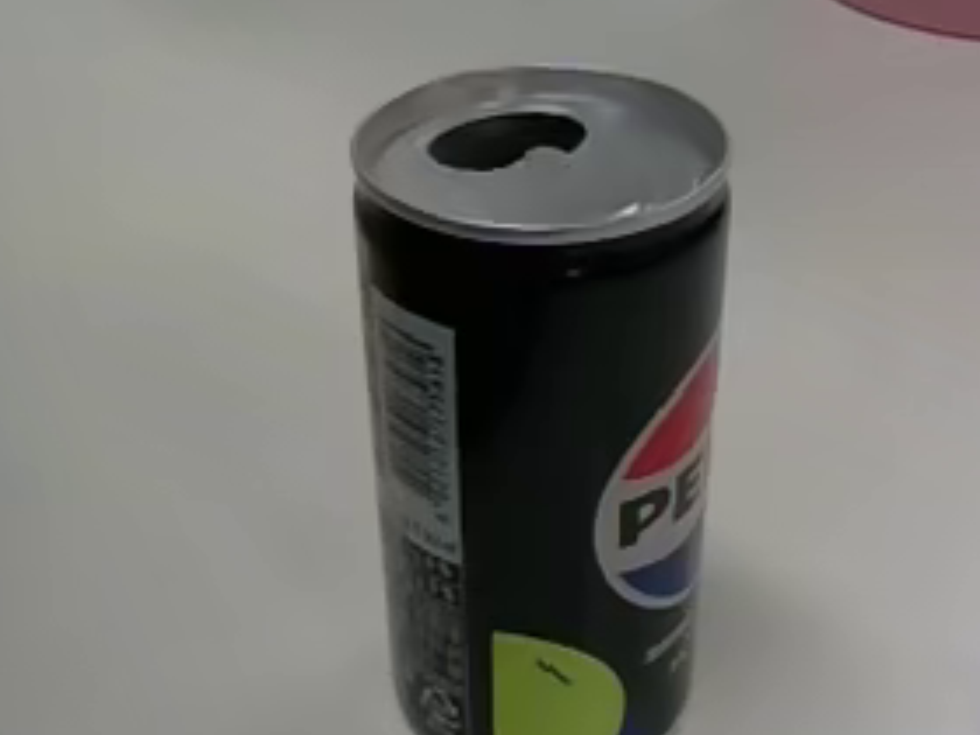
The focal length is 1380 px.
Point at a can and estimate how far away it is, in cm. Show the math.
Location: (547, 421)
Opposite edges: (372, 428), (712, 428)
Apparent size = 712 − 372 = 340 px
Physical size ≈ 4.9 cm
Distance from the camera = focal length × physical size ÷ apparent size = 1380 × 4.9 ÷ 340 = 19.9 cm
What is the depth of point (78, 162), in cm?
42.5
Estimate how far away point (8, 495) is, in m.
0.288
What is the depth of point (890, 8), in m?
0.508
